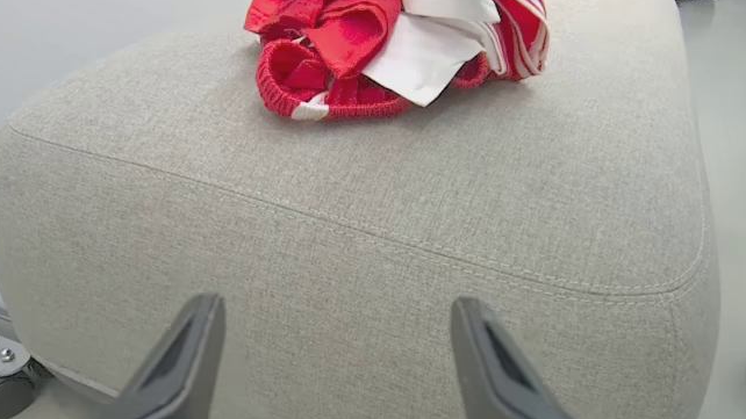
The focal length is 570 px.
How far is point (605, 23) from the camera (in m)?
0.61
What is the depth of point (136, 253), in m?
0.38
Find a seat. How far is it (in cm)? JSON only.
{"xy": [389, 267], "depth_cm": 32.4}
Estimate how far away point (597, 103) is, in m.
0.42
